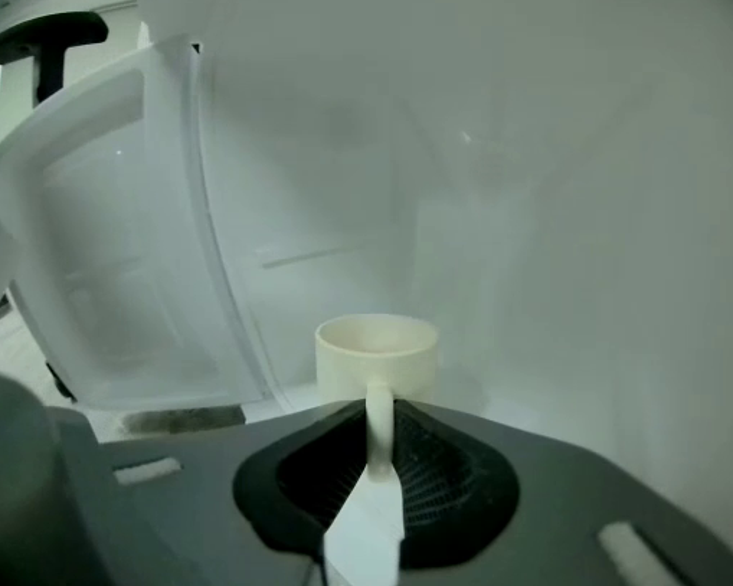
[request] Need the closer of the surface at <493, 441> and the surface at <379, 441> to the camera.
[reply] surface at <493, 441>
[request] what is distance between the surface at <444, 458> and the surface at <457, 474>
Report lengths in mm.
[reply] 8
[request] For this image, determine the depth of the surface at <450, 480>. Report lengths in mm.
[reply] 58
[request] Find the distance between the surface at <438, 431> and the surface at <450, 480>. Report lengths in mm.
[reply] 19
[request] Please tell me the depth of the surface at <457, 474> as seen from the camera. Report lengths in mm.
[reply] 56
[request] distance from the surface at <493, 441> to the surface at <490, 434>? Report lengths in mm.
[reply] 4
